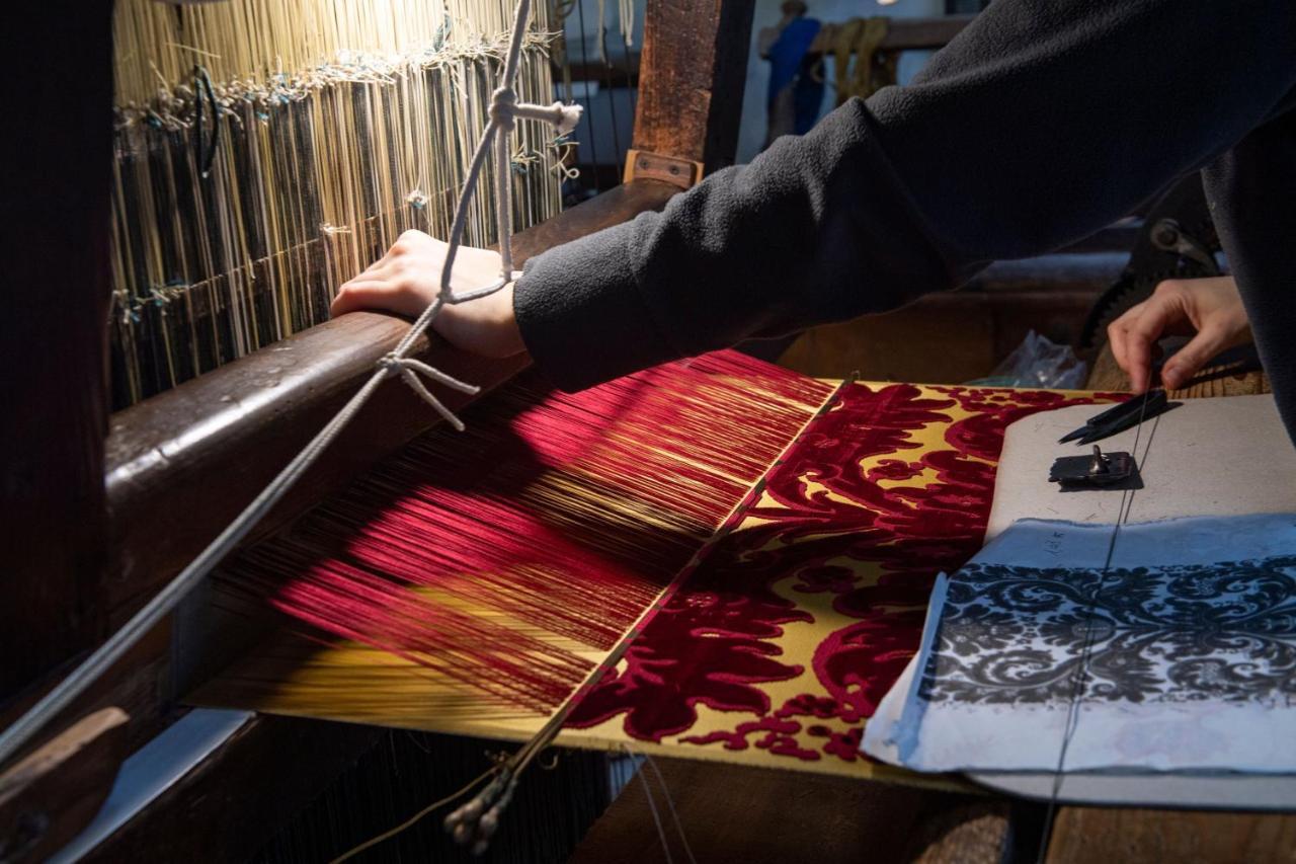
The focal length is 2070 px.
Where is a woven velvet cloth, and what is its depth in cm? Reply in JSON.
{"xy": [713, 613], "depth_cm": 148.5}
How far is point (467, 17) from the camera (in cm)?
189.2
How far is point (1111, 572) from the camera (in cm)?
149.0
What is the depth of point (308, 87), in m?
1.65
